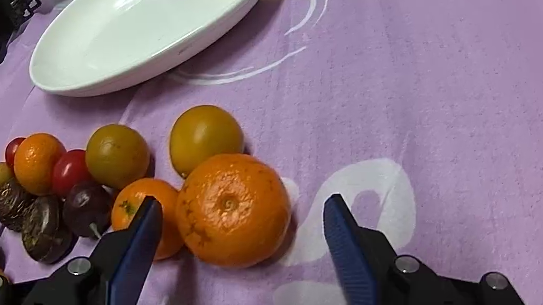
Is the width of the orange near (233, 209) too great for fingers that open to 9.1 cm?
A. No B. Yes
A
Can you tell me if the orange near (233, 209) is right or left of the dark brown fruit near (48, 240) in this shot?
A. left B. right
B
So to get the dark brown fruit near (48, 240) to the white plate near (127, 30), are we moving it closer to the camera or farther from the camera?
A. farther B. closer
A
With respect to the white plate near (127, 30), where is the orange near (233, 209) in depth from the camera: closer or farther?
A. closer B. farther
A
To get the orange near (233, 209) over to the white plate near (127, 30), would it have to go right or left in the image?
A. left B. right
A
